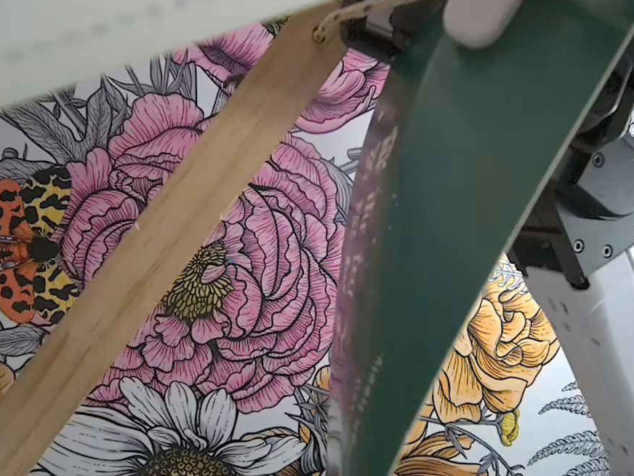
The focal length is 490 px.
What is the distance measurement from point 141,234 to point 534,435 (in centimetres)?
62.0

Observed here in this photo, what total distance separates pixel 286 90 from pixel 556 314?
0.611 ft

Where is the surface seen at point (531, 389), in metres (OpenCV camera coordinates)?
(0.292, 0.192, 0.643)

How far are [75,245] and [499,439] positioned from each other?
56.7 cm

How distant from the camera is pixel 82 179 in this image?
0.538 m

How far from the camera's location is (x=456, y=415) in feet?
2.048

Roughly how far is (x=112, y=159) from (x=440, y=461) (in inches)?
20.65

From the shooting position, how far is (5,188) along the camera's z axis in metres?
0.526

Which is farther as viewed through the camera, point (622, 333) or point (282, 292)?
point (282, 292)

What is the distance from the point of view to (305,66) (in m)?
0.228

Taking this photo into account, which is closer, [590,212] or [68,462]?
[590,212]

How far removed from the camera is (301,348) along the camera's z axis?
1.923ft

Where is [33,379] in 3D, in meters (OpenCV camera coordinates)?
(-0.125, 0.059, 0.224)

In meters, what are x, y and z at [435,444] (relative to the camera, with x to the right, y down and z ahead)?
(0.154, 0.251, 0.621)

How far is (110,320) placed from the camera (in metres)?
0.226

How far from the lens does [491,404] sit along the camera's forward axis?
0.633m

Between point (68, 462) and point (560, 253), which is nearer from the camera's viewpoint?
point (560, 253)

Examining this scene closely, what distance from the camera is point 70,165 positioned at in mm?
535

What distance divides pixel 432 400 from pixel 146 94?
0.481 meters

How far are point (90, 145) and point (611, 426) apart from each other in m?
0.525

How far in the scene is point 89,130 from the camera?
0.537 meters
